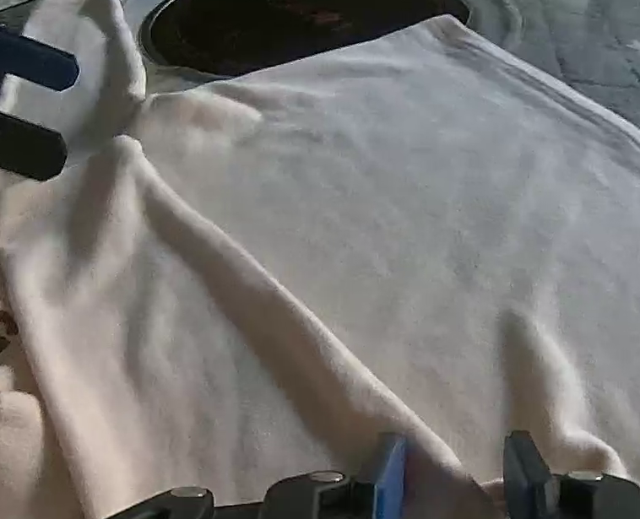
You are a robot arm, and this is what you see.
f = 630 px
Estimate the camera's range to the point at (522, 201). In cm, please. About 25.5cm.
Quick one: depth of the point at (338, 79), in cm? About 33.3cm.
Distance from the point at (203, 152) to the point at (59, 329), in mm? About 117mm.
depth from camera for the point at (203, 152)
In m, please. About 0.287m.
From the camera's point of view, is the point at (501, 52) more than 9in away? Yep.
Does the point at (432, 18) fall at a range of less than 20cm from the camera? Nope.
